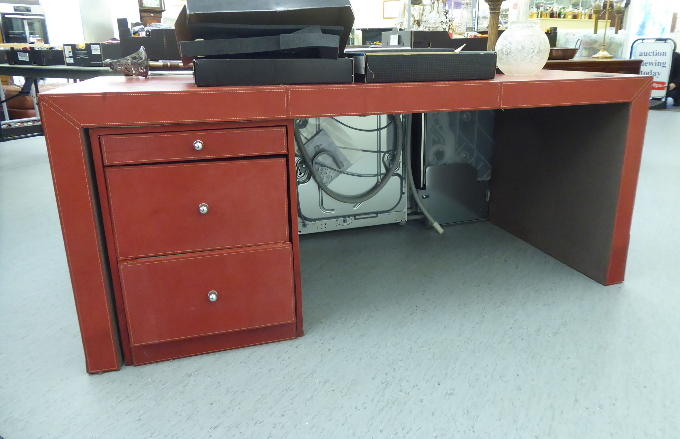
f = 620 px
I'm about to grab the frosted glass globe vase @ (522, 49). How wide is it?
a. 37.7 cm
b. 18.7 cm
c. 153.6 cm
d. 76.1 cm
b
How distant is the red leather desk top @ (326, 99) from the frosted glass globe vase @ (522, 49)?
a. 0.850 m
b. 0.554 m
a
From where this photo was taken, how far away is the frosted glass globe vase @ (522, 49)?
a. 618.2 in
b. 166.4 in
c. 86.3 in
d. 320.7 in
c
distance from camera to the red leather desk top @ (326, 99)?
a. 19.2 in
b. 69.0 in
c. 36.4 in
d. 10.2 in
b
